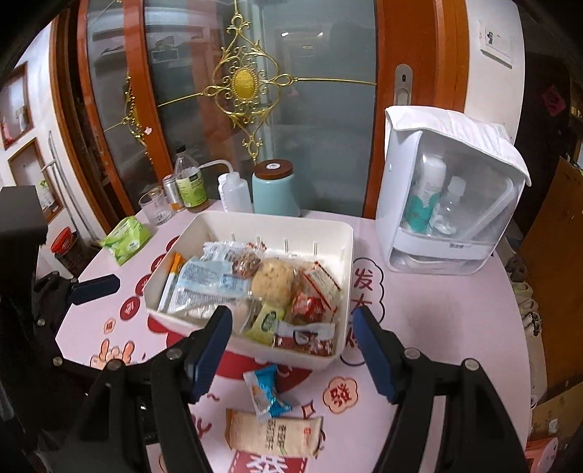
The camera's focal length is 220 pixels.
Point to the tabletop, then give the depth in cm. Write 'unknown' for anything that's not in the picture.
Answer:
(437, 328), 30.8 cm
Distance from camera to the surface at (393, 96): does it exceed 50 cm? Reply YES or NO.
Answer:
NO.
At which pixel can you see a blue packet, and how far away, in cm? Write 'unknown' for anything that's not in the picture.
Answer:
(268, 395), 24.4 cm
